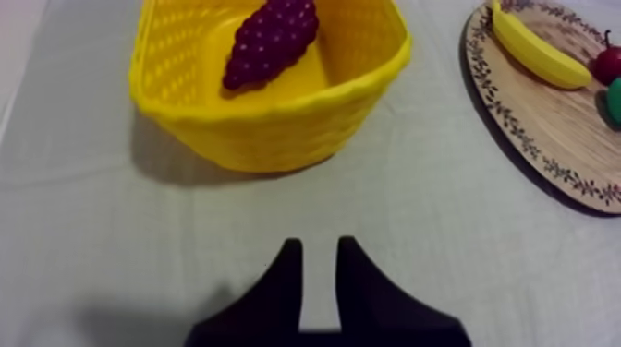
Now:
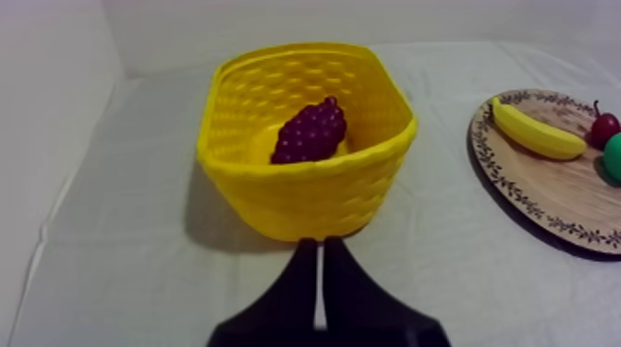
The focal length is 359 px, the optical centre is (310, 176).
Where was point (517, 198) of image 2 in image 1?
[513, 131]
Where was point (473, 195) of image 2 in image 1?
[463, 118]
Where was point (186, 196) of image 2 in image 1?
[131, 114]
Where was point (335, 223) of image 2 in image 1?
[303, 157]
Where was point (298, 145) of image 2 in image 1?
[259, 50]
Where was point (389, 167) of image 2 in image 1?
[372, 98]
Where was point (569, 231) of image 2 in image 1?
[564, 178]
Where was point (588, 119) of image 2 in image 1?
[593, 44]
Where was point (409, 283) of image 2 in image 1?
[386, 226]
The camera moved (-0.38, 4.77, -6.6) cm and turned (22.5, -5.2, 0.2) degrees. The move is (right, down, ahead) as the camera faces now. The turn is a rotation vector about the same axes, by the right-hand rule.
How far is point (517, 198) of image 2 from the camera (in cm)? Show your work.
Match in image 1: (513, 131)
Lens distortion: too large to triangulate
Depth ≈ 35.0 cm
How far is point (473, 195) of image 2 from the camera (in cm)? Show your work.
Match in image 1: (463, 118)
Lens distortion: too large to triangulate
Depth ≈ 37.8 cm
